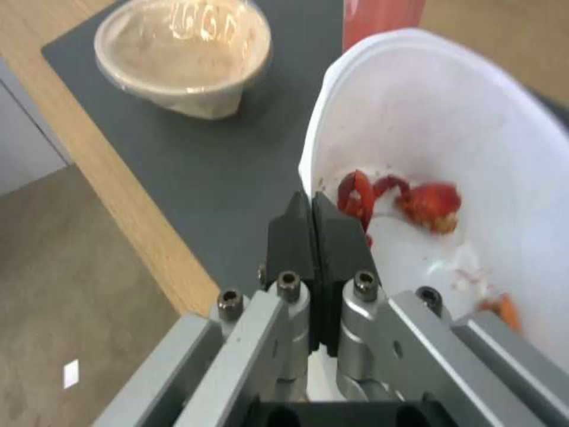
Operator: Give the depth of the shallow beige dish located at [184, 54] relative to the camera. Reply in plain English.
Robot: The z-distance from the camera to the shallow beige dish located at [184, 54] is 38.1cm.
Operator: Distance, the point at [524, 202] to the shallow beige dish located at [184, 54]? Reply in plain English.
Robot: The point at [524, 202] and the shallow beige dish located at [184, 54] are 38.3cm apart.
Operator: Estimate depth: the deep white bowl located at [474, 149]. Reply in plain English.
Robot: From the lens, the deep white bowl located at [474, 149] is about 20.9cm away.
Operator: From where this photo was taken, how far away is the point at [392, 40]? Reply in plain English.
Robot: The estimated depth of the point at [392, 40] from the camera is 17.7cm.
